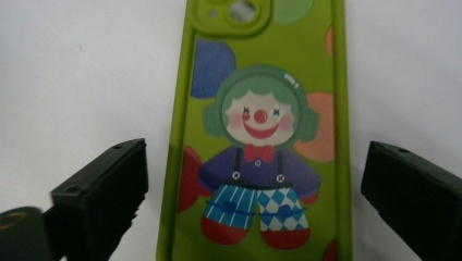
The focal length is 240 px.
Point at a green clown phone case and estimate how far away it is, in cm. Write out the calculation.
Position in the image: (255, 204)
Opposite edges: (172, 130), (347, 130)
Span in the image = 347 − 172 = 175 px
True span ≈ 7.4 cm
Distance from the camera = focal length × true span / span in the image = 240 × 7.4 / 175 = 10.1 cm
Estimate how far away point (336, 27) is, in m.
0.108
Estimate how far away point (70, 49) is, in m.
0.126
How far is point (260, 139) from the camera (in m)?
0.100
